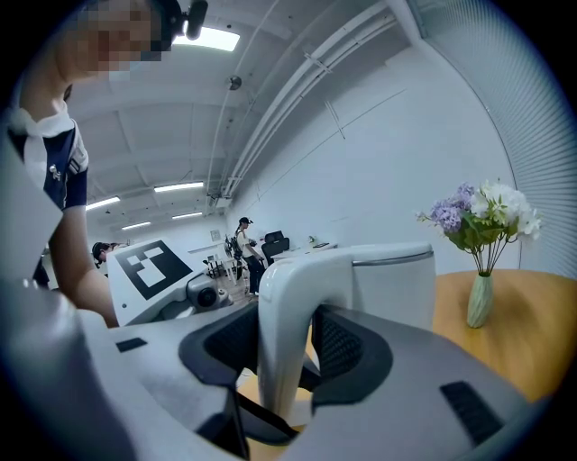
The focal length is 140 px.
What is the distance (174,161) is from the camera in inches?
93.40

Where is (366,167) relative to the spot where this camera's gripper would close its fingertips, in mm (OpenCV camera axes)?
(839, -753, 1150)

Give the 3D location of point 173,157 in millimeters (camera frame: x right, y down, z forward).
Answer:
(-2548, -1672, 2250)

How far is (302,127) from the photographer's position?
1720mm

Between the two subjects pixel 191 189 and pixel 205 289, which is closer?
pixel 205 289

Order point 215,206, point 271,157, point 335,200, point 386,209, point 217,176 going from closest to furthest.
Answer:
1. point 386,209
2. point 335,200
3. point 271,157
4. point 217,176
5. point 215,206

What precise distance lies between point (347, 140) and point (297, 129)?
89.4 cm

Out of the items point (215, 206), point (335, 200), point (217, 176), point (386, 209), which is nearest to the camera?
point (386, 209)

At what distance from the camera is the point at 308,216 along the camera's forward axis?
81.53 inches

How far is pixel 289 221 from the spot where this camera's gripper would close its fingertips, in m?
2.34

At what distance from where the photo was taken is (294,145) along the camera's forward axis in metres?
1.93

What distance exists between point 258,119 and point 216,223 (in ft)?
12.70

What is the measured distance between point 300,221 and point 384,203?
1286mm

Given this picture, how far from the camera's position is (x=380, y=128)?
3.318 ft

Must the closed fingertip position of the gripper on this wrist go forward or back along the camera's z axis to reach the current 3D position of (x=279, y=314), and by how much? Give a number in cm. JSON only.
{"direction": "back", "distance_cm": 3.4}

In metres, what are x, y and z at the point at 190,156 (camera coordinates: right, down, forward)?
(-2.225, -1.737, 2.464)

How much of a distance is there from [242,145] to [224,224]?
3283 mm

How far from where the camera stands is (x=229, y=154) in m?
2.66

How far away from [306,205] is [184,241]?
15.252 ft

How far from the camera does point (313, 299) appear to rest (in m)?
0.08

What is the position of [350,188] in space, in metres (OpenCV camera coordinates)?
(0.720, -0.511, 1.468)

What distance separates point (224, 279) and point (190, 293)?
4.84 m

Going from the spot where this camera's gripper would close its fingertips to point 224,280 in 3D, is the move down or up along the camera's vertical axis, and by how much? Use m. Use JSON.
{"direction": "down", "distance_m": 1.550}

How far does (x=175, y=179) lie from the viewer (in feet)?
9.53

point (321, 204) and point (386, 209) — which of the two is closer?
point (386, 209)

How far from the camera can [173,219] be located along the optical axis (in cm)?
410.1

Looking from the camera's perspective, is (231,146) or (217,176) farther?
(217,176)
